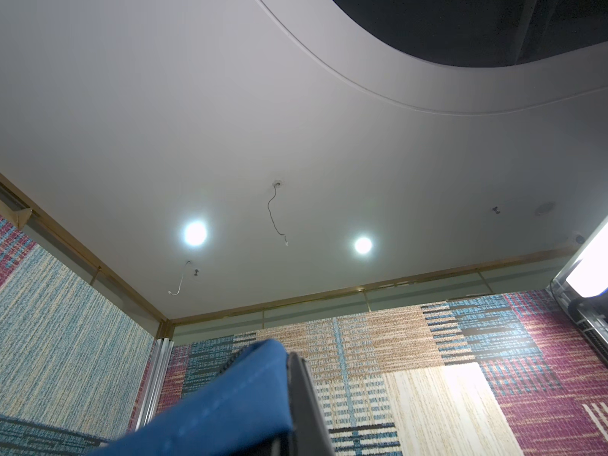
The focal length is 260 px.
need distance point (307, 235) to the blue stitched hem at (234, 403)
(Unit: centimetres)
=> 204.8 centimetres
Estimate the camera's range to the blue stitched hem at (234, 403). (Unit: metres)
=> 0.064 metres
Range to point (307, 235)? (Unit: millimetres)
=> 2112 millimetres
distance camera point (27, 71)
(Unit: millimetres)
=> 1141 millimetres
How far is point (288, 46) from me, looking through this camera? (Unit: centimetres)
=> 122.3 centimetres
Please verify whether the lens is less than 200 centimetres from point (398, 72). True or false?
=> true
